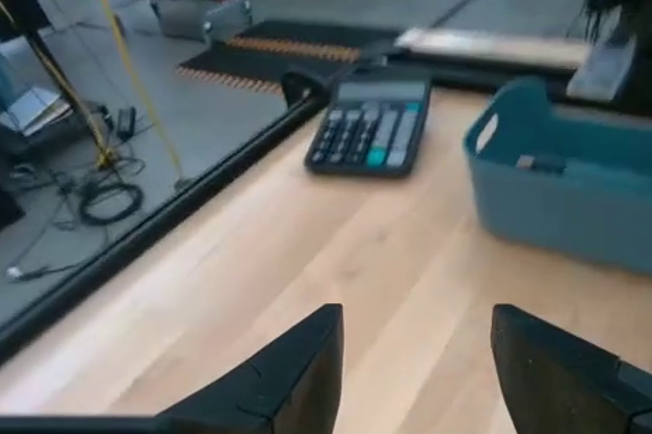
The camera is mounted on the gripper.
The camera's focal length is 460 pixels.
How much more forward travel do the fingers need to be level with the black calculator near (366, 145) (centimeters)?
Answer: 38.7 centimetres
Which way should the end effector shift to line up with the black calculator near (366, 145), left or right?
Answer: left
